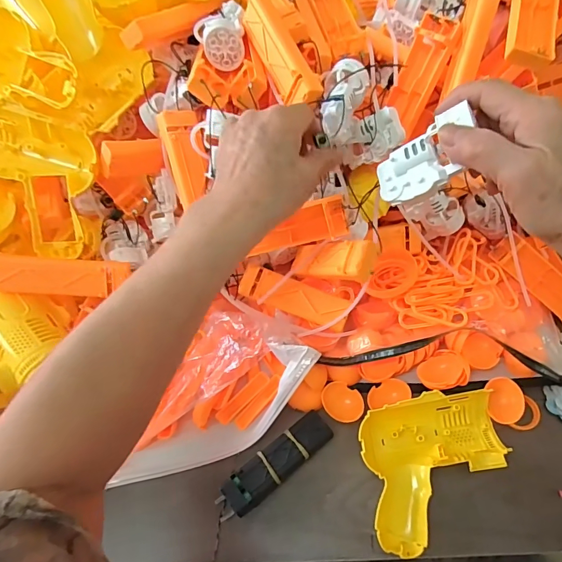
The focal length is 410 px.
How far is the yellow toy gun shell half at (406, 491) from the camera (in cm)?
36.7
